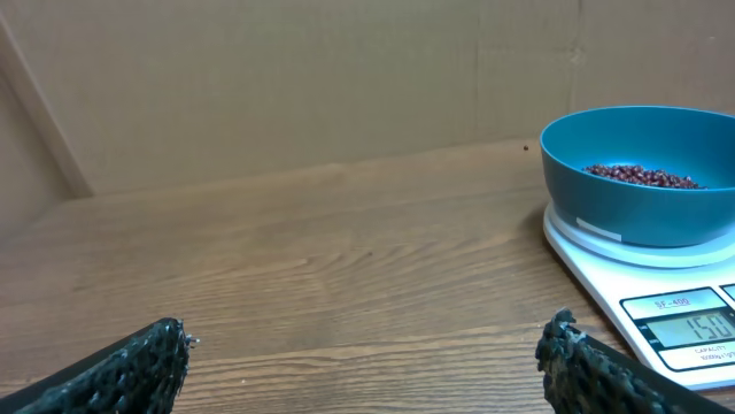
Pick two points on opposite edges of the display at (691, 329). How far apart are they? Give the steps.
True size ≈ 1.9 cm
Edge pixels: (690, 315), (693, 343)
Size in pixels = √((693 - 690)² + (343 - 315)²) = 28 px
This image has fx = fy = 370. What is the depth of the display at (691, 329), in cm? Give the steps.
Depth = focal length × true size / size in pixels = 370 × 1.9 / 28 = 25.1 cm
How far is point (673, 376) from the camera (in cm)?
22.4
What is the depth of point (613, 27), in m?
0.530
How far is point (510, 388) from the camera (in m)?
0.246
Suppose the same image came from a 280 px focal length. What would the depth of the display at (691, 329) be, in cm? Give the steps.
Depth = focal length × true size / size in pixels = 280 × 1.9 / 28 = 19.0 cm
